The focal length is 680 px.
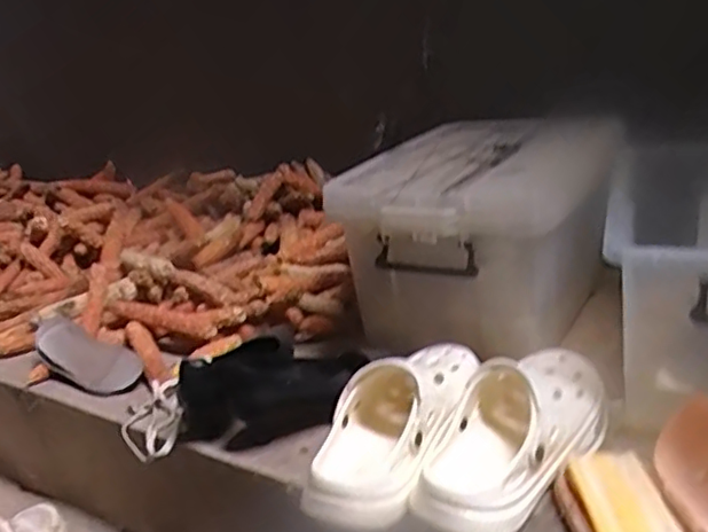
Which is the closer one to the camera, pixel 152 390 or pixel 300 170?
pixel 152 390

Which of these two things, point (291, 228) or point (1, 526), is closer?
point (1, 526)

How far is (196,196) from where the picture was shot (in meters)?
1.35

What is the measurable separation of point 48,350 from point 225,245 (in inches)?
12.61

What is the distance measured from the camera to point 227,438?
2.585 ft

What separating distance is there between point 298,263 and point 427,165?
1.012 feet

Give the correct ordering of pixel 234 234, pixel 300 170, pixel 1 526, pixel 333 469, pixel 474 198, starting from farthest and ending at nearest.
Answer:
pixel 300 170 → pixel 234 234 → pixel 1 526 → pixel 474 198 → pixel 333 469

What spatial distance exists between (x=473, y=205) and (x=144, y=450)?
478 millimetres

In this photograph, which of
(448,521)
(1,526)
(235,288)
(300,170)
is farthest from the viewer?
(300,170)

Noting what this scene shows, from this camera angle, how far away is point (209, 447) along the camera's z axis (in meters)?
0.77

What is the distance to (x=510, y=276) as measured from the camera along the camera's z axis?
780 millimetres

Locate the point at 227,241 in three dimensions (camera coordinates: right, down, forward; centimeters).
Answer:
(-21.5, -4.2, 115.5)

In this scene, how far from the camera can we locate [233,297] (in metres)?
1.01

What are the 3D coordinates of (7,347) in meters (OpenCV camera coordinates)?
(-0.531, 0.125, 1.040)

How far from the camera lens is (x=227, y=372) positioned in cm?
76.5

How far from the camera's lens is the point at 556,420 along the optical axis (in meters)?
0.66

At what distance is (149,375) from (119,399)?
0.06 meters

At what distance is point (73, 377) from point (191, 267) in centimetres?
25.8

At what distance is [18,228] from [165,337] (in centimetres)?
57.2

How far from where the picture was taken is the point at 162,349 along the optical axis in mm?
1019

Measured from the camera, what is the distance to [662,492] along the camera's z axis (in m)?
0.60

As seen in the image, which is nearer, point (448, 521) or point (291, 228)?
point (448, 521)

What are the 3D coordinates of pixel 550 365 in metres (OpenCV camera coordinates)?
(0.213, 0.107, 0.736)
